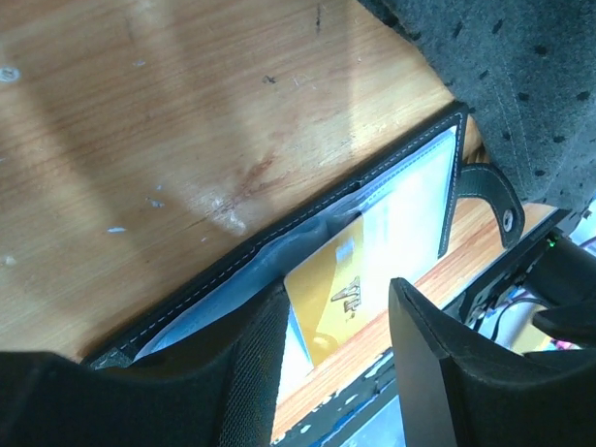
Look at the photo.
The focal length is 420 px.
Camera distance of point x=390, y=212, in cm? Approx. 16.5 cm.
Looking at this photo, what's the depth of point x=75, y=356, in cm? Approx. 12.0 cm.
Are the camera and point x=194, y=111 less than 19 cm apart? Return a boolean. True
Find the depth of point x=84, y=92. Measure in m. Approx. 0.082 m.
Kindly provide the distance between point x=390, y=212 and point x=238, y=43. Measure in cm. Approx. 9.4 cm.
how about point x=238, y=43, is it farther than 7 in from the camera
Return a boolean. False
